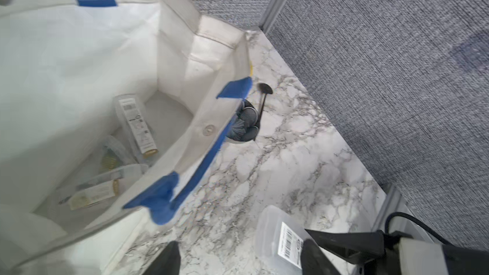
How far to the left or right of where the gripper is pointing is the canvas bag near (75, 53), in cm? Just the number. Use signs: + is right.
-20.2
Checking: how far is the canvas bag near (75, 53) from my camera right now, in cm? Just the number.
24.1
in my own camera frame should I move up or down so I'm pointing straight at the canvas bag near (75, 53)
up
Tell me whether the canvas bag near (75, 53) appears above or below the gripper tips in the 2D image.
above
